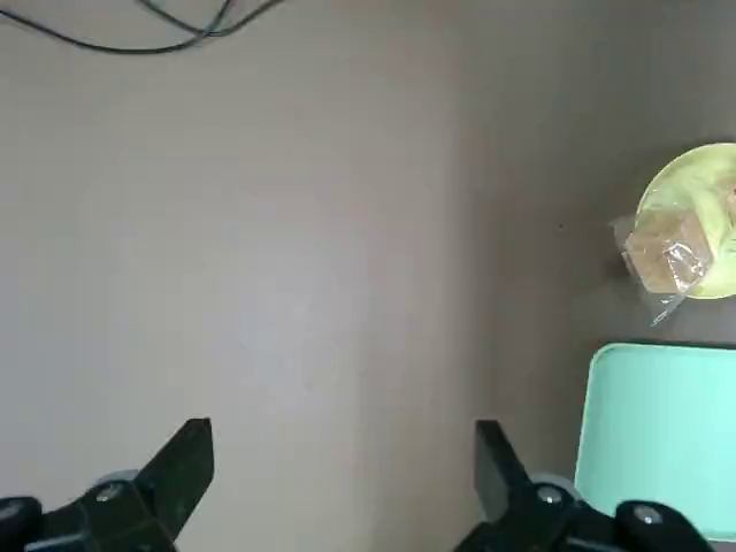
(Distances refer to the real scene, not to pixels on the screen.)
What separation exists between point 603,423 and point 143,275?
64.8 centimetres

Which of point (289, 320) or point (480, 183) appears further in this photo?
point (289, 320)

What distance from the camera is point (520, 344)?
0.586 meters

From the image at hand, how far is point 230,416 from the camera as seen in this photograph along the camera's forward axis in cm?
62.0

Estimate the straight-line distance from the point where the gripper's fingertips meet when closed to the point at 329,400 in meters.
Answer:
0.469

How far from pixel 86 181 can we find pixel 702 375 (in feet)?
2.774

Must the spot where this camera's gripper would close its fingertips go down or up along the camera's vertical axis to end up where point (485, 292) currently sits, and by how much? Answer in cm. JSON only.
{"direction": "up", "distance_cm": 3.7}

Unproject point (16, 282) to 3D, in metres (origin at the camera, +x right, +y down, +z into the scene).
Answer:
(-0.483, 0.000, 0.604)

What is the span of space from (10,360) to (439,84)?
69.2 cm

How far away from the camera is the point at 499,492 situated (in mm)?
110

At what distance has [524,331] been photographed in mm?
584

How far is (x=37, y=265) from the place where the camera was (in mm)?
600

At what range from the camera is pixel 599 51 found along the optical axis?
1.737ft

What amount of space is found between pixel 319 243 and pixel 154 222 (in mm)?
219

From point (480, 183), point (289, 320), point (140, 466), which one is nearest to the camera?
point (480, 183)

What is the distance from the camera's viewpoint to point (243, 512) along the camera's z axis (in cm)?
64.1

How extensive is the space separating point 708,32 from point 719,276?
29.1cm

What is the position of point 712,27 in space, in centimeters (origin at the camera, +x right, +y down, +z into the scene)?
(40.0, -29.9, 52.0)

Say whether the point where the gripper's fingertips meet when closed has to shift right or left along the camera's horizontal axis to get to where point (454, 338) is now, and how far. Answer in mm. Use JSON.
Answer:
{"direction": "right", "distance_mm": 120}

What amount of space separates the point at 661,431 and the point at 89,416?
2.598 feet

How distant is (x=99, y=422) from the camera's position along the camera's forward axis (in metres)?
0.630

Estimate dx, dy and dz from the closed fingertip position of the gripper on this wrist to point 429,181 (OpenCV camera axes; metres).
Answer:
(0.083, -0.178, 0.405)

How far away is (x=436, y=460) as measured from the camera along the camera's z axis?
2.018 feet

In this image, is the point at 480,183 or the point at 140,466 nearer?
the point at 480,183

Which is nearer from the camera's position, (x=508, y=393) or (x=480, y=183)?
(x=480, y=183)

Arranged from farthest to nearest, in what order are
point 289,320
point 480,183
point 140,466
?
point 140,466
point 289,320
point 480,183

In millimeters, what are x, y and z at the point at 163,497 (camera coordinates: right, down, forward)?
(-51, 53, 109)
